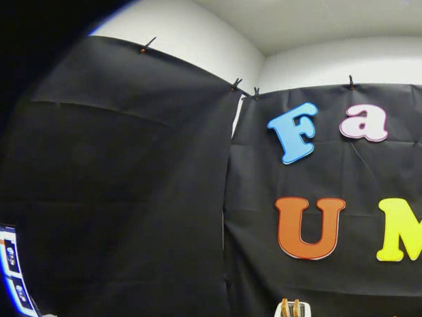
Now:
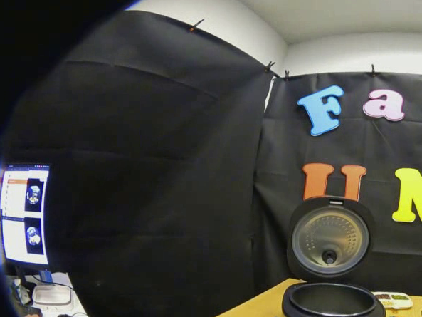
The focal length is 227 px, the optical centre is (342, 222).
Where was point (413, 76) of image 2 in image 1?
[397, 87]
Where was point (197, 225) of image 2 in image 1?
[166, 271]
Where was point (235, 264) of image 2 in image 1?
[213, 307]
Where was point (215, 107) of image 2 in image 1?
[175, 138]
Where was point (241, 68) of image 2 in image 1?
[201, 90]
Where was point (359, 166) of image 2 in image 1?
[336, 198]
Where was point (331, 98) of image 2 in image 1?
[304, 118]
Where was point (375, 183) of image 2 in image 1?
[356, 218]
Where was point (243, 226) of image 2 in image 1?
[216, 267]
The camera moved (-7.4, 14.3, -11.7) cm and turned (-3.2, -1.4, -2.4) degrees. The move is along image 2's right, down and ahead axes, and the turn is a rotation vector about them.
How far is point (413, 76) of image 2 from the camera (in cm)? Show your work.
Match in image 1: (397, 87)
Lens distortion: too large to triangulate
Depth ≈ 106.0 cm
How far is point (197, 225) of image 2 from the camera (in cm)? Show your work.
Match in image 1: (166, 271)
Lens distortion: too large to triangulate
Depth ≈ 84.3 cm
